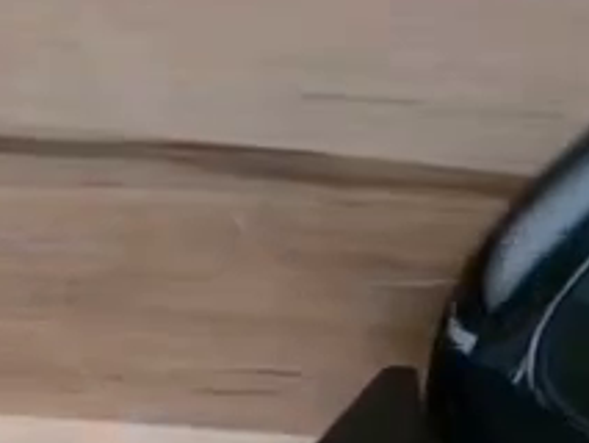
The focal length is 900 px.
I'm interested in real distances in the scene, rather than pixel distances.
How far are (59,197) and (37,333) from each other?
0.83 inches

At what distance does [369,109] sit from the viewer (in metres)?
0.102

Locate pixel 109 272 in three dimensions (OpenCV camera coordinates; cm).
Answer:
(-2.3, 0.6, 11.4)

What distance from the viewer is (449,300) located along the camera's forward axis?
114 millimetres

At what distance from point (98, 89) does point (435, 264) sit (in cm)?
4.6

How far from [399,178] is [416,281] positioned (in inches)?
0.60

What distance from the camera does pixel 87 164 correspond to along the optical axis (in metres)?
0.106

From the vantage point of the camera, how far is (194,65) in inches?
3.91

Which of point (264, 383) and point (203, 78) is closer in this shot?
point (203, 78)

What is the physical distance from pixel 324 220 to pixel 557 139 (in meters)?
0.029

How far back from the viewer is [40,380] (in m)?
0.123

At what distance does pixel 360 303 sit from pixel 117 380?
3.5 cm

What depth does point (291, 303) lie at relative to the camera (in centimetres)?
11.6

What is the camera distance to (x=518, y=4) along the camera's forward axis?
0.095 metres

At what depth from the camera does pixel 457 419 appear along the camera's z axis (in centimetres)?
9.6

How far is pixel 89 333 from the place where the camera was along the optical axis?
119 millimetres

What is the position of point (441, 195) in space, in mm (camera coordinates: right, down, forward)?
(18, -3, 107)

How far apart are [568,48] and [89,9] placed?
0.169ft

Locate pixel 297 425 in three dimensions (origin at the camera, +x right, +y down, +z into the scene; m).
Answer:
(0.001, 0.029, 0.127)
